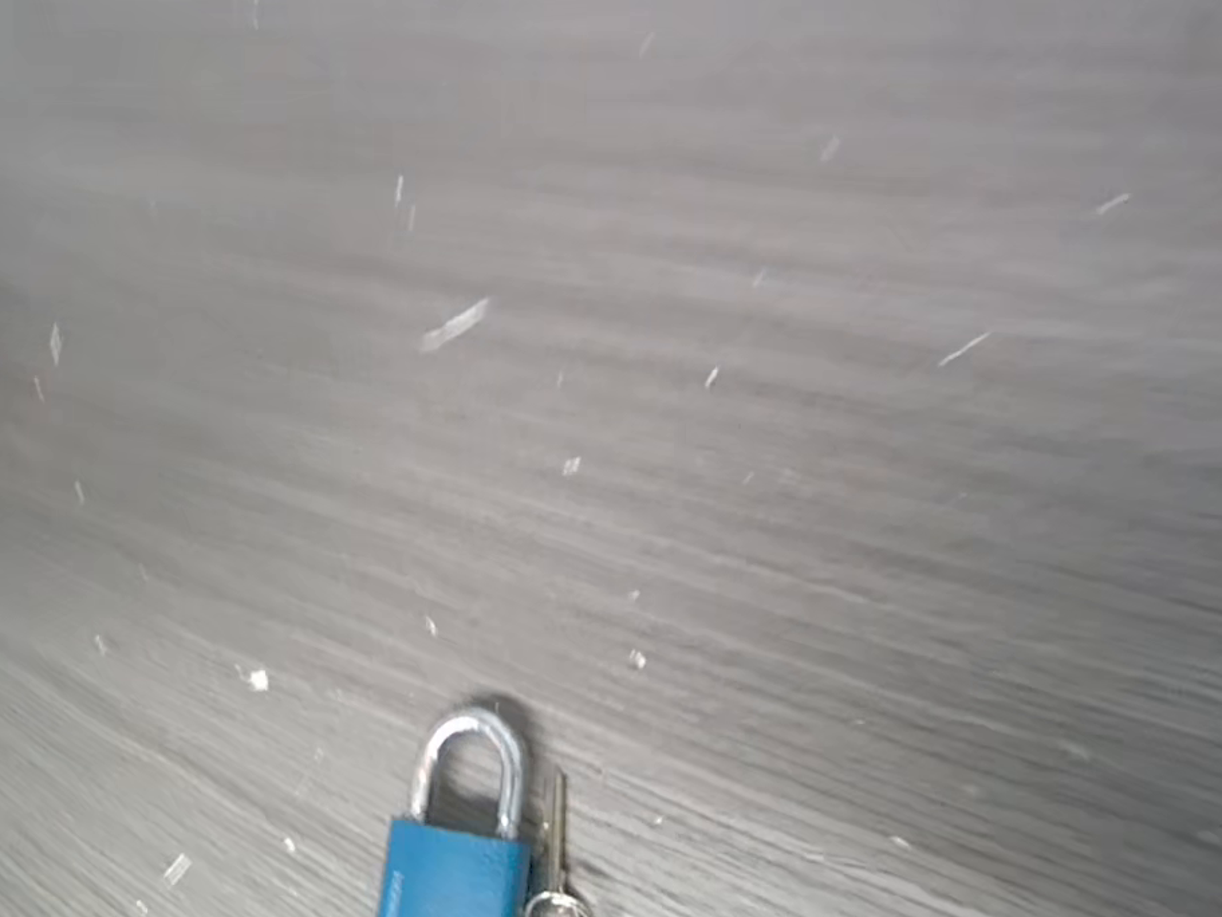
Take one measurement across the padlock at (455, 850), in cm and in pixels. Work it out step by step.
Physical size ≈ 3.6 cm
Endpoints: (388, 840), (529, 862)
Apparent size = √((529 - 388)² + (862 - 840)²) = 143 px
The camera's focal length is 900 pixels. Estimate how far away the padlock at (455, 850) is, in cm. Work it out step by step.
Depth = focal length × physical size / apparent size = 900 × 3.6 / 143 = 22.7 cm
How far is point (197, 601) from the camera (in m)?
0.293
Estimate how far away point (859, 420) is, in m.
0.214
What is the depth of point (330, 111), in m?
0.322
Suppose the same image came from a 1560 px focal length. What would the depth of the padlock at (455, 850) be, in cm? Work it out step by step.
Depth = focal length × physical size / apparent size = 1560 × 3.6 / 143 = 39.3 cm
